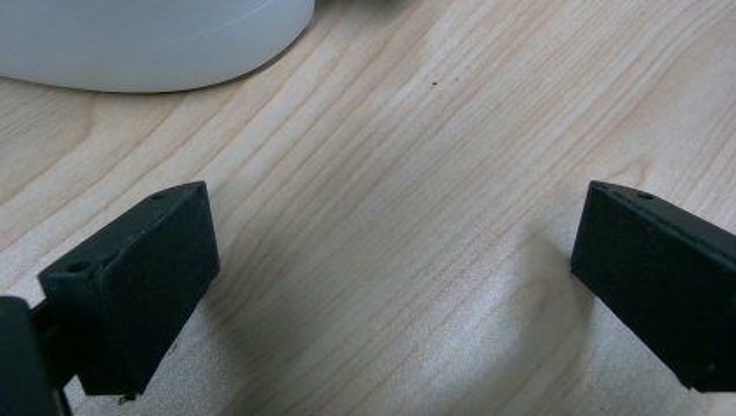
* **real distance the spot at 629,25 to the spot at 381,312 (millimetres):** 131
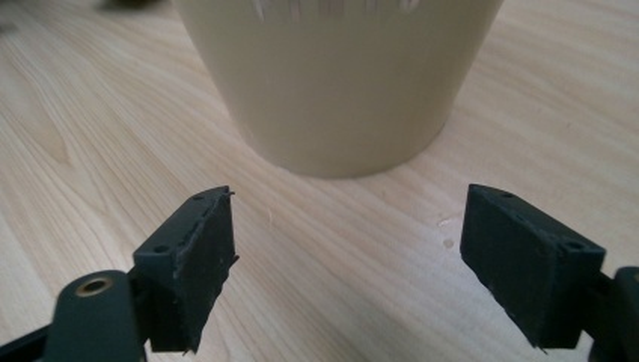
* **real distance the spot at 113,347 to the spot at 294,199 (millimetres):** 123
